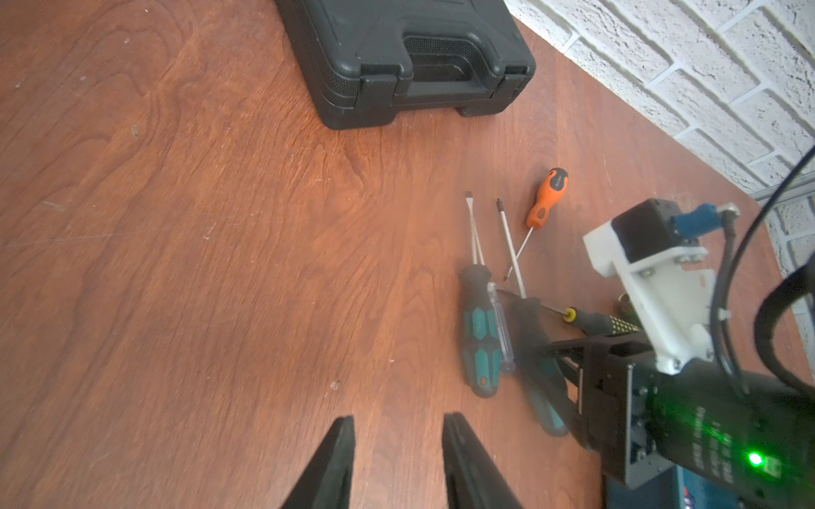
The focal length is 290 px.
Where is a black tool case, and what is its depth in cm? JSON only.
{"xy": [389, 57], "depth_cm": 22.0}
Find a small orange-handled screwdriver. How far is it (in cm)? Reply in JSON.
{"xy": [553, 188], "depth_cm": 32.1}
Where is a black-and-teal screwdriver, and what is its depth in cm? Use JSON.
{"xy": [482, 354], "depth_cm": 22.3}
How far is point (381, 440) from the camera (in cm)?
20.2
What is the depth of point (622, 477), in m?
0.163
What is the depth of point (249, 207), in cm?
21.2
